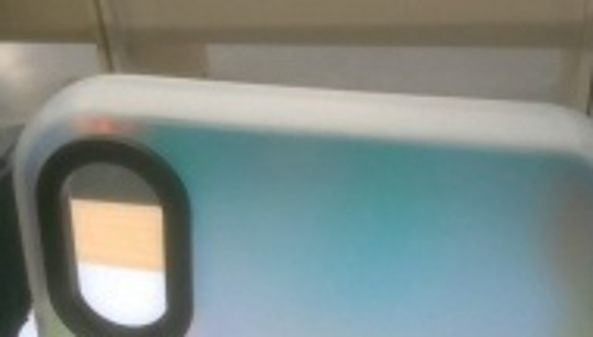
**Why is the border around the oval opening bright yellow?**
The border around the oval opening is actually black, not yellow.

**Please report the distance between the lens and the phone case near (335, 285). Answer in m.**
0.077 m

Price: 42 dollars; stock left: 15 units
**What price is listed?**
The listed price is 42 dollars.

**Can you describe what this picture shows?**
A blurry close-up shows the upper part of what looks like a translucent blue-green phone case with a whitish edge and a black-rimmed oval cutout, against a beige background.

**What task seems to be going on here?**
Possibly handling a phone case

